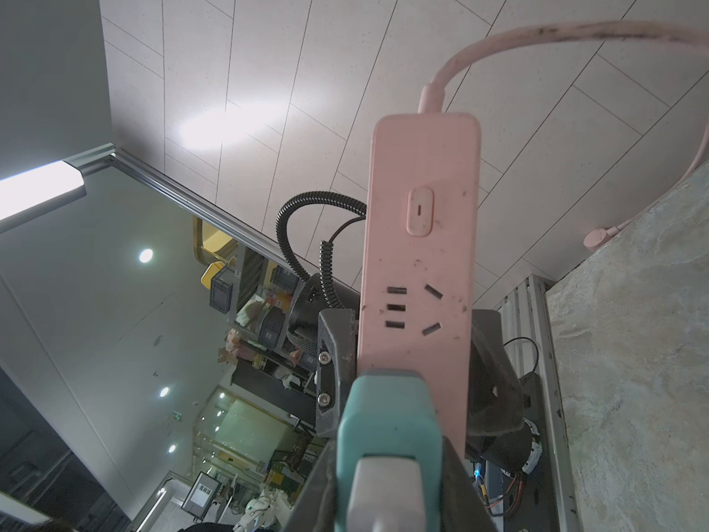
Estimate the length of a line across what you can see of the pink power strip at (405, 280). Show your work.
Actual span: about 3.8 cm
Edges: (362, 278), (472, 284)
Apparent span = sqrt((472 - 362)^2 + (284 - 278)^2) = 110 px
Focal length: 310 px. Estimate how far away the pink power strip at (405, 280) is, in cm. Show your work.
Distance = focal length * actual span / apparent span = 310 * 3.8 / 110 = 10.7 cm
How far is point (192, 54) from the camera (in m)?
0.559
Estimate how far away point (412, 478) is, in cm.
6.7
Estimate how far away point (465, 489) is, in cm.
7.1
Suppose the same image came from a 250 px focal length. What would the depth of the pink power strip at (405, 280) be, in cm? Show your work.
Distance = focal length * actual span / apparent span = 250 * 3.8 / 110 = 8.6 cm
